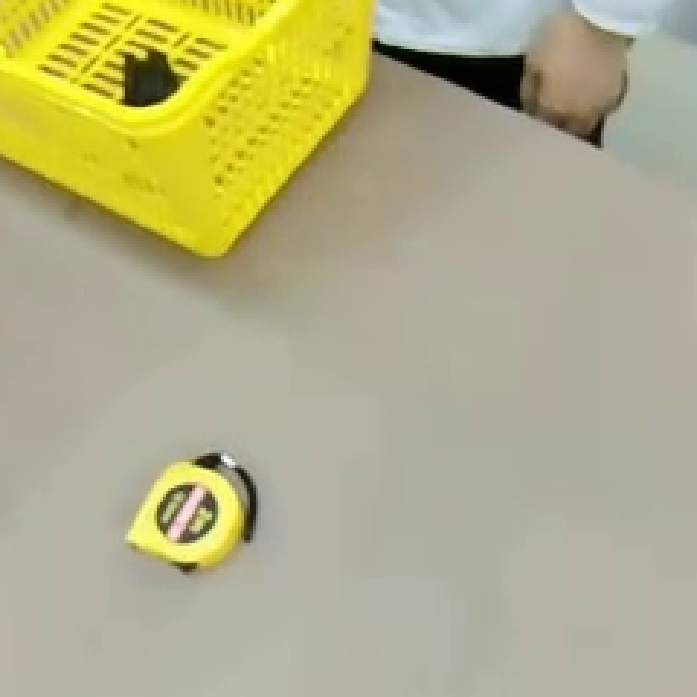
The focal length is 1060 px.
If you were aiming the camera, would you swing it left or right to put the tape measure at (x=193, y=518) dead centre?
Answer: left
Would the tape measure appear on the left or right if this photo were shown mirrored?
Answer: right
